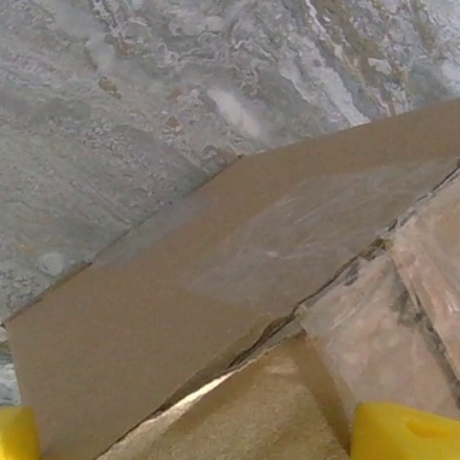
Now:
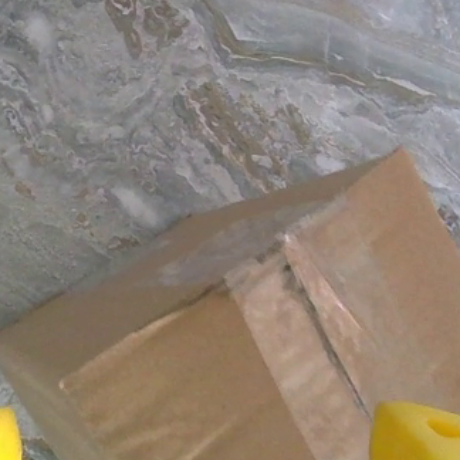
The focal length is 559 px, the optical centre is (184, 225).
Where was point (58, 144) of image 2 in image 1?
[148, 34]
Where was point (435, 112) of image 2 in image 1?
out of view
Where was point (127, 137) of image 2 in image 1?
[226, 29]
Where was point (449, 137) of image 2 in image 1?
out of view
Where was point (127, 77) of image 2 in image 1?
out of view
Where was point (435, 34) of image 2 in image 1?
out of view
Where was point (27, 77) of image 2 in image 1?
out of view
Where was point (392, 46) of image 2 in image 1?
out of view
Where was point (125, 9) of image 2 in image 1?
out of view
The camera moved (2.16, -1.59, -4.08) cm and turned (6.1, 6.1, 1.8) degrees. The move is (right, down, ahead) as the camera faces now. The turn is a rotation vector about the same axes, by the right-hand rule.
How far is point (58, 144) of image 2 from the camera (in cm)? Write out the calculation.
Same point in image 1: (148, 34)
Lens distortion: small
With the camera's turn undone = (148, 34) rotated by (-6.1, -6.1, -1.8) degrees = (85, 99)
Parallax in y = 99 - 144 = -45 px
Pixels from centre = 99 - 225 = -126 px
Depth = (focal length * move down - pixels from centre * move ahead) / parallax = (559 * (-1.59) - (-126) * (-4.08)) / (-45) = (-888.81 - 514.08) / (-45) = -1402.89 / (-45) = 31.2 cm
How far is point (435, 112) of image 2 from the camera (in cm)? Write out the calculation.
Same point in image 1: out of view, so can't triangulate
Depth ≈ 46.0 cm
